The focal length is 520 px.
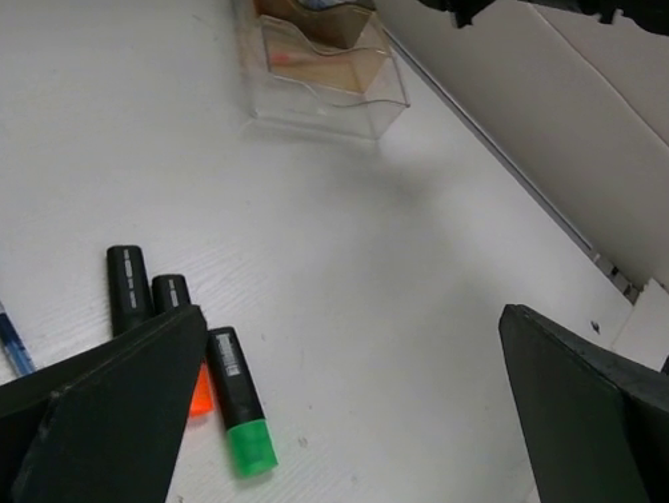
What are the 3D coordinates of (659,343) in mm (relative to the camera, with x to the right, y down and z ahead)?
(399, 113, 609)

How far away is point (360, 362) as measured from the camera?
1.408 feet

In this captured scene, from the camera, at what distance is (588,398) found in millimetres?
86

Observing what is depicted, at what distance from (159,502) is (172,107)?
17.26 inches

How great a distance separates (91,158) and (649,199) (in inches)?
25.33

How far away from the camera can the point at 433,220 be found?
1.861ft

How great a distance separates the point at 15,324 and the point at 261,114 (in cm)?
30.3

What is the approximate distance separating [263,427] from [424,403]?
0.148m

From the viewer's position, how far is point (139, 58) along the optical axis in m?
0.515

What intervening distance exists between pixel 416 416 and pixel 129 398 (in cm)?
35.0

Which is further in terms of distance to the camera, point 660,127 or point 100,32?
point 660,127

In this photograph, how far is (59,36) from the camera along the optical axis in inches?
19.18

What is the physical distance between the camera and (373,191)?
1.814ft

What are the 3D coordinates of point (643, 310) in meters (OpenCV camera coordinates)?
(0.394, 0.075, 0.635)

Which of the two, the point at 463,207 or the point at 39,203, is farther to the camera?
the point at 463,207

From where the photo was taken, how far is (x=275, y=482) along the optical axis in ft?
1.148

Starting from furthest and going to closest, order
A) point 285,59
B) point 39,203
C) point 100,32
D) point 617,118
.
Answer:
point 617,118
point 285,59
point 100,32
point 39,203

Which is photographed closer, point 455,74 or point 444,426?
point 444,426

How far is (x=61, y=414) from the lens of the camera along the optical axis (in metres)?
0.083

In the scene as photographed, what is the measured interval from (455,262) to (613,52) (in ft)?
1.106

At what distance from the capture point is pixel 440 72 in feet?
2.548

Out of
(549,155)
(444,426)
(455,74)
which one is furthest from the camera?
(455,74)

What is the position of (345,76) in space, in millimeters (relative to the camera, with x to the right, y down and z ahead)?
(14, -212, 637)
